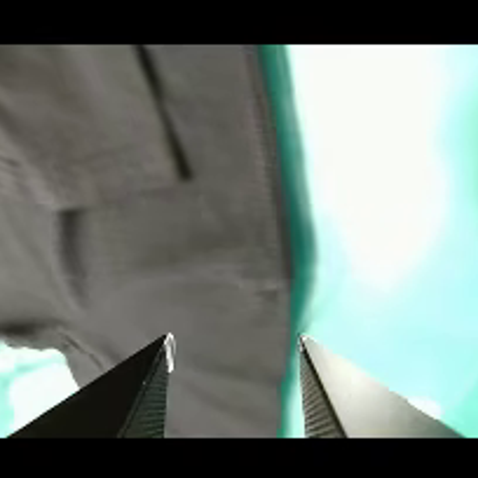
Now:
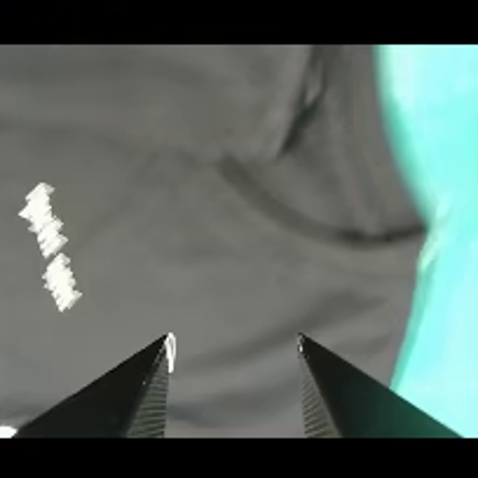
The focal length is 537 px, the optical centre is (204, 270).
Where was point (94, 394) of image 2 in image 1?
on the gripper
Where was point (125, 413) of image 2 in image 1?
on the gripper
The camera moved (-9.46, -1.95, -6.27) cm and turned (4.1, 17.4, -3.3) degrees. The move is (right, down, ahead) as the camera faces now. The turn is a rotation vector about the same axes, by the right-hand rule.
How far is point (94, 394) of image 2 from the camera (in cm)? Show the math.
Match in image 1: it moves with the camera, so can't triangulate
Estimated depth ≈ 12.4 cm
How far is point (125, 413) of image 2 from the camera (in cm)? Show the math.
Match in image 1: it moves with the camera, so can't triangulate
Estimated depth ≈ 12.1 cm
